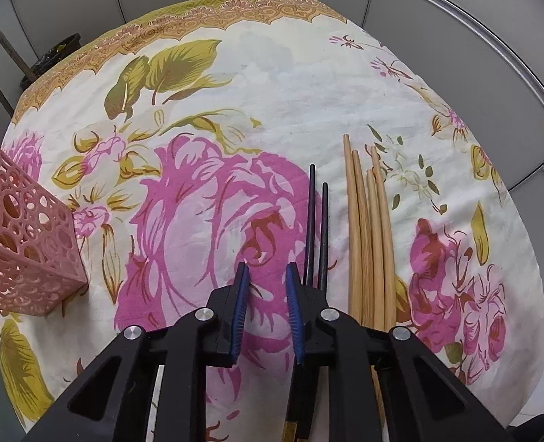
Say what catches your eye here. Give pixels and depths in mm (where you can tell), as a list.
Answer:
- pink perforated holder [14, 235]
- floral tablecloth [288, 90]: 183 mm

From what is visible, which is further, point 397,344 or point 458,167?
point 458,167

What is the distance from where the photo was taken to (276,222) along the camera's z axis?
5.50 inches

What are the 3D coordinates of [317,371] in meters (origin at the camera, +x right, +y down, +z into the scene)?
(0.024, 0.080, 0.105)

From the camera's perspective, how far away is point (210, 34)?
0.724 feet

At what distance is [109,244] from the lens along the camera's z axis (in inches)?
5.14

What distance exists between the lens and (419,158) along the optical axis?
16.1 centimetres

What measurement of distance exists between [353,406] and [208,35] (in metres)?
0.346

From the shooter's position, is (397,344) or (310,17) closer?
(397,344)

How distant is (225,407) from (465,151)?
0.286 meters

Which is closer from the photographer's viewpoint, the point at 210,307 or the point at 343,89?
the point at 210,307

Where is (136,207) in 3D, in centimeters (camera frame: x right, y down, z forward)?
(-9.1, -0.8, 14.0)

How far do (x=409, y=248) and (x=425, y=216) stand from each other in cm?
3.0

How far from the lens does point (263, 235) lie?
0.449 feet

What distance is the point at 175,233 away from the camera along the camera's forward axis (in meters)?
0.135

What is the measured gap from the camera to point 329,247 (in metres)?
0.135

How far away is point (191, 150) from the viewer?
0.158 meters

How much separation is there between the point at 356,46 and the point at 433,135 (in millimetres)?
155
